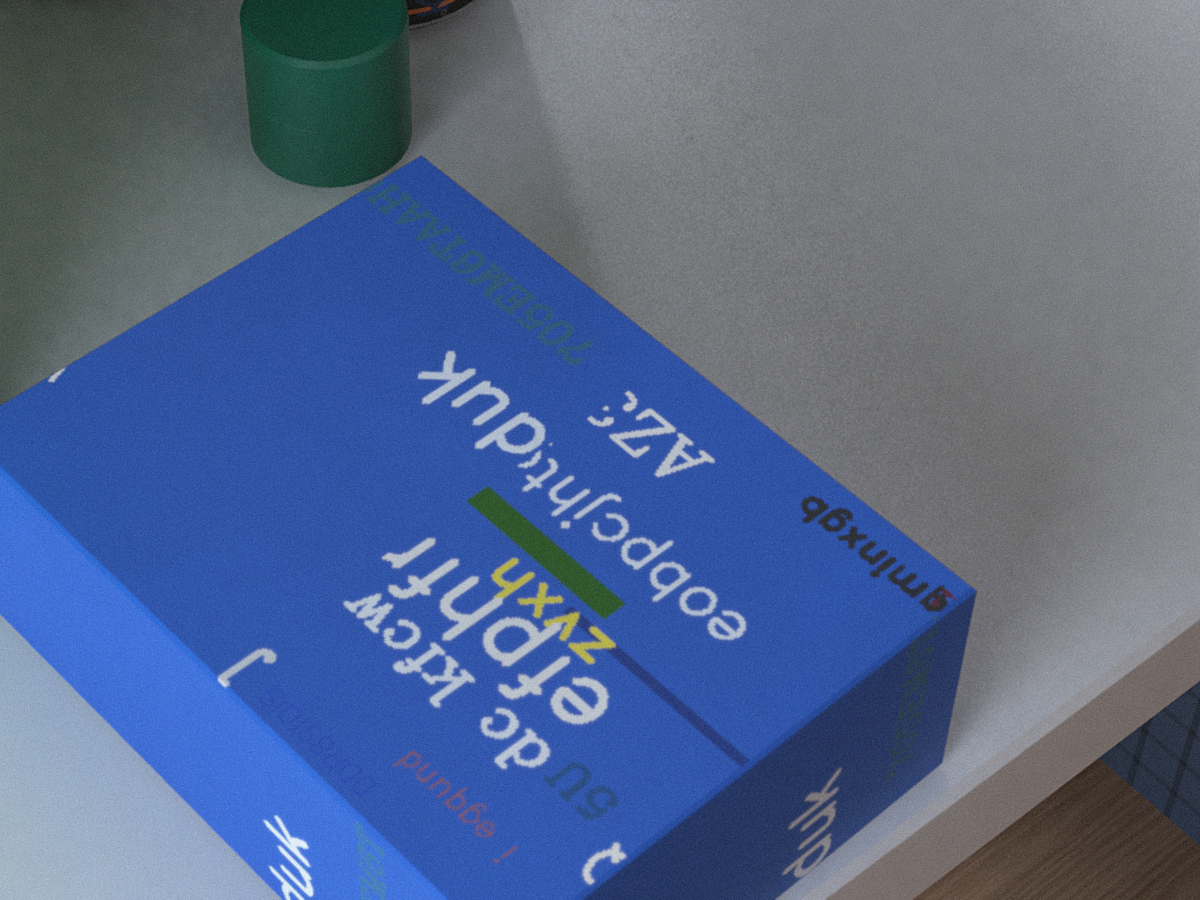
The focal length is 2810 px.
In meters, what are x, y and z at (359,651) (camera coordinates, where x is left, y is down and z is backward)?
(0.040, 0.033, -0.466)

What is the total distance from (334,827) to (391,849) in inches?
0.67

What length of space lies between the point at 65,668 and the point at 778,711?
0.466 feet

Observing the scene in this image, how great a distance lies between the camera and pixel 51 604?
0.507 m

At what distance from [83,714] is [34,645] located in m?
0.018

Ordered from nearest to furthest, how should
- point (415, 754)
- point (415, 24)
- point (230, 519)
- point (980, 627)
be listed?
1. point (415, 754)
2. point (230, 519)
3. point (980, 627)
4. point (415, 24)

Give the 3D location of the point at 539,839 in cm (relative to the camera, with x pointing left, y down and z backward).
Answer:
(1.0, 6.1, -44.3)

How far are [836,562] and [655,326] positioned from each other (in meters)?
0.122

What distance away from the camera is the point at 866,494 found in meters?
0.561

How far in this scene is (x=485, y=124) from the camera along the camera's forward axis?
631mm

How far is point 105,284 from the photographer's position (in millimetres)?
595

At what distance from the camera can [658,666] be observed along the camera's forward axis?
46.6 centimetres

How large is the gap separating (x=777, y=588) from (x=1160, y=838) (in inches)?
33.60

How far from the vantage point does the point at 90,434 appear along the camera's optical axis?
1.629ft

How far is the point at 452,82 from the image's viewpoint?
2.099ft

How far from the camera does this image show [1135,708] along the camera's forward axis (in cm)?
55.1

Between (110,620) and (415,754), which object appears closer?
(415,754)

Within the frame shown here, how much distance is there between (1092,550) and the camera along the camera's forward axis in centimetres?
55.3

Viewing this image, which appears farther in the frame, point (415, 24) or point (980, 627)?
point (415, 24)

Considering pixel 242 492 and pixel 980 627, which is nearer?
pixel 242 492

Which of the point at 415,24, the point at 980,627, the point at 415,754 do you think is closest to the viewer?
the point at 415,754

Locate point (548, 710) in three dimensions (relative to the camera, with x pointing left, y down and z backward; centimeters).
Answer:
(0.8, 4.3, -45.9)

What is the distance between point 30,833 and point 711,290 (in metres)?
0.188
